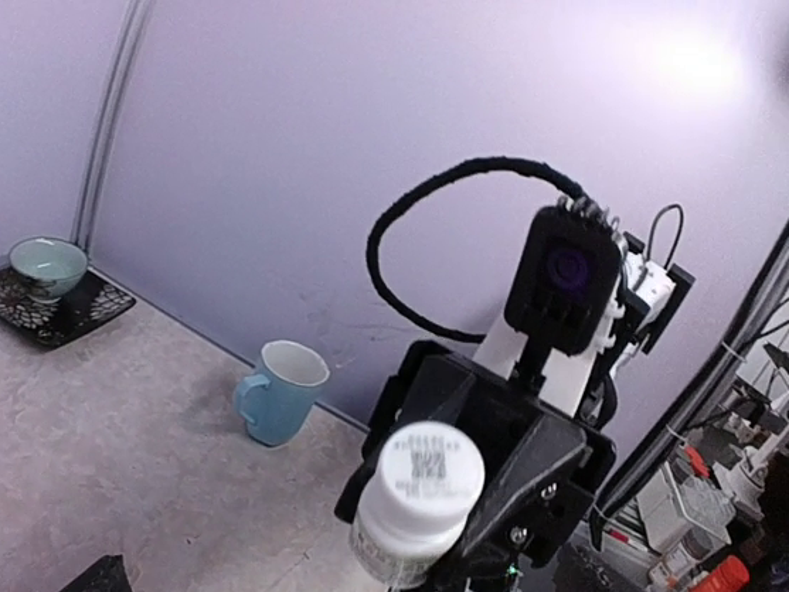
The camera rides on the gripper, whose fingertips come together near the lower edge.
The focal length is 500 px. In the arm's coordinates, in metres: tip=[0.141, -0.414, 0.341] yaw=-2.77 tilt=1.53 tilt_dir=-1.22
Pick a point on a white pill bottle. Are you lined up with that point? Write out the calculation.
White pill bottle: at (418, 499)
Where the gripper would land, going straight down: below the image
Offset right in the image: about 0.013 m
Offset up in the image: about 0.017 m
Image right, in the arm's axes = (cos(yaw), sin(yaw)) = (cos(-2.77), sin(-2.77)) = (-0.932, -0.363)
Image up, in the arm's axes = (-sin(yaw), cos(yaw)) = (0.363, -0.932)
Move = offset right * image right + offset up * image up = 0.013 * (-0.932, -0.363) + 0.017 * (0.363, -0.932) = (-0.006, -0.021) m
Goal = tip + move = (0.141, -0.414) + (-0.006, -0.021) = (0.135, -0.435) m
Distance to move = sqrt((-0.006)^2 + (-0.021)^2) = 0.022 m
Lined up (within 0.02 m)? 0.022 >= 0.02, so no
